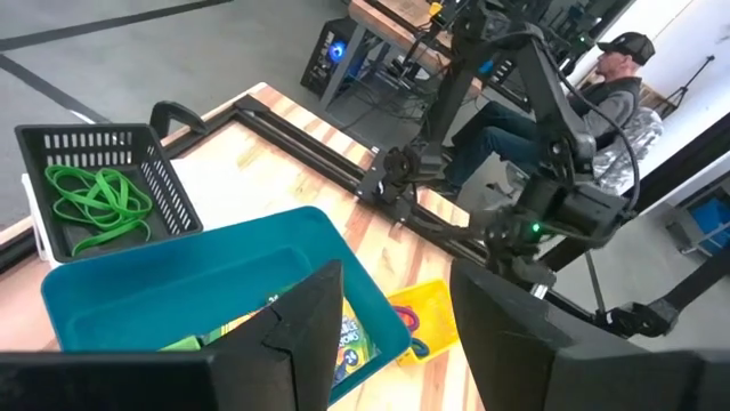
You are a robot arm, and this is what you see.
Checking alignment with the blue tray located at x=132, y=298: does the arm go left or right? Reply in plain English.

Compared with the jaws, the blue tray located at x=132, y=298 is off to the left.

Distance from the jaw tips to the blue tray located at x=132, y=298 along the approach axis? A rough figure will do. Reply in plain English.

In the gripper's forward direction, the gap from the tips to the blue tray located at x=132, y=298 measures 18 cm.

